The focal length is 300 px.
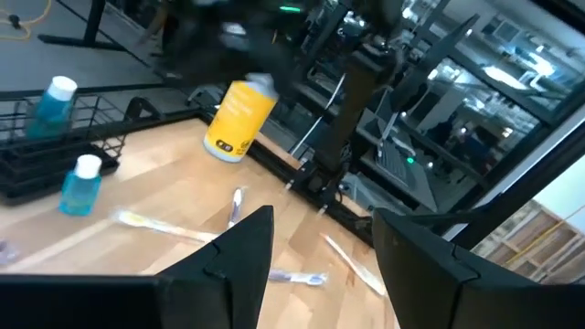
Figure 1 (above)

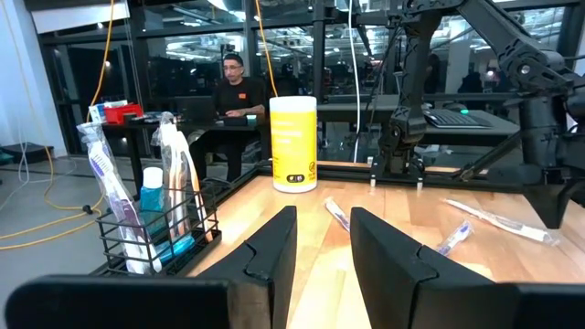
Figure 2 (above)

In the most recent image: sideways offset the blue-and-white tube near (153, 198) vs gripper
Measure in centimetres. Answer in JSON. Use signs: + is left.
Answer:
{"left_cm": 19.5}
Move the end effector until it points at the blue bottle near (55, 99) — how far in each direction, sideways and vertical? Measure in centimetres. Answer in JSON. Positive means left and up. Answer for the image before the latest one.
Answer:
{"left_cm": 30.5, "up_cm": 1.2}
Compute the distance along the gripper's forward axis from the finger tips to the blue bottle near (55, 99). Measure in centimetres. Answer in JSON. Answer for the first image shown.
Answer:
{"answer_cm": 26.7}
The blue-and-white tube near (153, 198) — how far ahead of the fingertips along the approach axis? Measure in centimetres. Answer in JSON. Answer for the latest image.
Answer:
{"answer_cm": 24.9}
